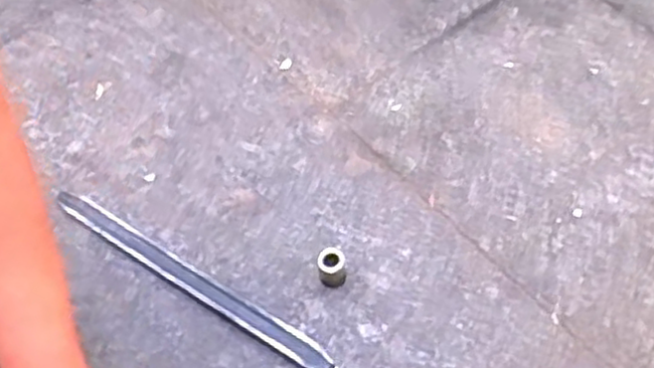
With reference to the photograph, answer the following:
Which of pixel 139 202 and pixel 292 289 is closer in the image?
pixel 292 289

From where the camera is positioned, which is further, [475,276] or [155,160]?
[155,160]

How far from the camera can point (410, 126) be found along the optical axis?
0.666 metres

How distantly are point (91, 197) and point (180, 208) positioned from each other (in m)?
0.079

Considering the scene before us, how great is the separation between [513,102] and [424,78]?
0.086 metres

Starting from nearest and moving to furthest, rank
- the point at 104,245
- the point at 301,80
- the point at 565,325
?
the point at 565,325 < the point at 104,245 < the point at 301,80

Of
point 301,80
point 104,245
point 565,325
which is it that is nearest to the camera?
point 565,325

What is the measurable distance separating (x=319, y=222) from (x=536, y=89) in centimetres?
24.7

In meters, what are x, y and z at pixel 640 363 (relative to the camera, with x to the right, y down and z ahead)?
(0.228, 0.131, 0.530)

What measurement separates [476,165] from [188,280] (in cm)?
26.6

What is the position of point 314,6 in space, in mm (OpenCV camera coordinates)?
(-13, -186, 768)

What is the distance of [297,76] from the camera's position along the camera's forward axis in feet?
2.340

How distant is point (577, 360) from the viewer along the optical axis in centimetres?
53.3

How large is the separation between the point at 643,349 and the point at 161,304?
367 mm

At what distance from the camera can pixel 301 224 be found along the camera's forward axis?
0.615 m

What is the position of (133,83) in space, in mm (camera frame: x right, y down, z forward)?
(-191, -100, 723)

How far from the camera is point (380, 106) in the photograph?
686mm

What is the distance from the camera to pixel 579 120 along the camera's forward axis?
0.663m

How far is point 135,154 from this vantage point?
67.3 centimetres

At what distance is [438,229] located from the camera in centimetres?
60.5

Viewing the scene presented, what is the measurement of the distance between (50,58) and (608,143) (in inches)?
21.75

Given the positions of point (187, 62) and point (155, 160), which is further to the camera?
point (187, 62)

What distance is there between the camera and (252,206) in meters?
0.629
